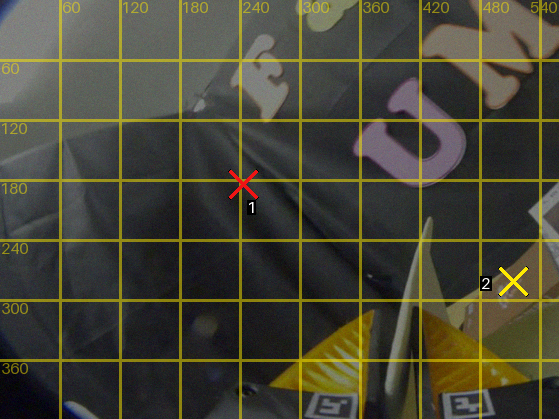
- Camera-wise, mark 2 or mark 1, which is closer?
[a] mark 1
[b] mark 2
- b
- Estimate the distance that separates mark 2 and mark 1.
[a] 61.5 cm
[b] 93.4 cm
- b
